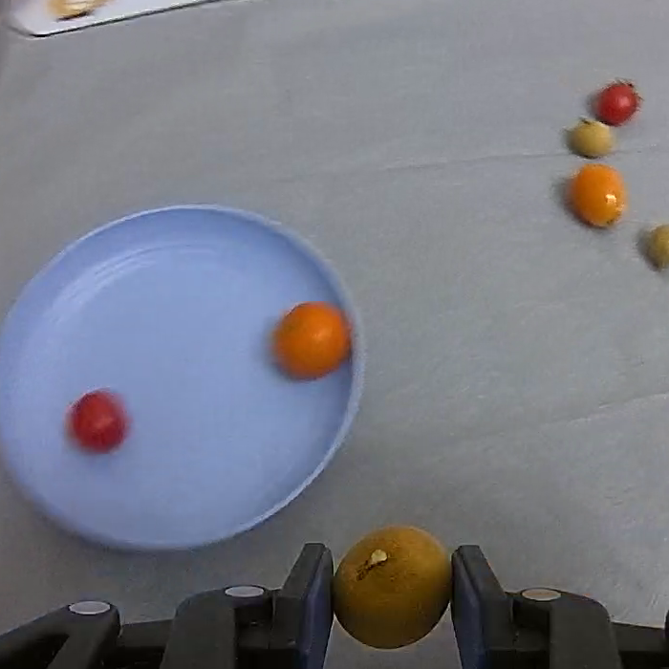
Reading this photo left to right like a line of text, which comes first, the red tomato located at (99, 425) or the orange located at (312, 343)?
The red tomato.

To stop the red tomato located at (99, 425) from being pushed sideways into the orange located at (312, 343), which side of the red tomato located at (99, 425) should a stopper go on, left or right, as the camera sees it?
Right.

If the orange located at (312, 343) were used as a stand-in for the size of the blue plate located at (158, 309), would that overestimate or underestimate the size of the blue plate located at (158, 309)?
Underestimate.

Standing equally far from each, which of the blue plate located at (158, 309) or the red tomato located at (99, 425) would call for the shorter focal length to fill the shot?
The blue plate.

